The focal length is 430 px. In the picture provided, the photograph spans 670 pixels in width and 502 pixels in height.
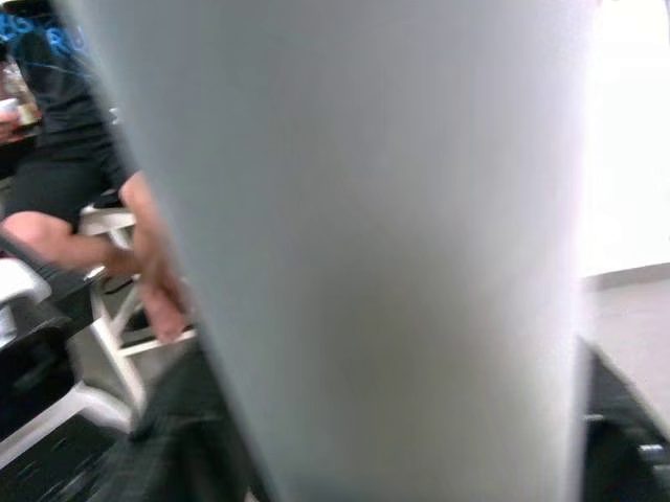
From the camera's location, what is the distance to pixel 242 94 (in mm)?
42

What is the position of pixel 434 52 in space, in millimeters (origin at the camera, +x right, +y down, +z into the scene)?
(10, -19, 43)

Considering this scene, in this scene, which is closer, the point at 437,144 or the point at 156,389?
the point at 437,144

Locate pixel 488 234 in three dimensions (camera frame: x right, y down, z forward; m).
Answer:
(0.018, -0.001, 0.050)

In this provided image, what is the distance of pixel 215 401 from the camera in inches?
2.52

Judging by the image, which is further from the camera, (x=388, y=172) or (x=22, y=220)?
(x=22, y=220)

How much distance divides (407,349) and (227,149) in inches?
1.29

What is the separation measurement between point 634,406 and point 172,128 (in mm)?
74

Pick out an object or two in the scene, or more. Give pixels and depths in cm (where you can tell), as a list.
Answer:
- seated person [136,240]
- leg [366,251]: 4.9 cm

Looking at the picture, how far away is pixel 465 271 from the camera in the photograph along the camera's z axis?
0.168 feet

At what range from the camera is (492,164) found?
4.7 centimetres

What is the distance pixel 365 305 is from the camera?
0.052 metres

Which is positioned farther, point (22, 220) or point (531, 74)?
point (22, 220)

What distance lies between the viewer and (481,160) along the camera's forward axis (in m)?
0.047

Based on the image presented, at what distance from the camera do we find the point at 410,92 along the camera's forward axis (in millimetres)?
44

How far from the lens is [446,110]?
4.5 cm
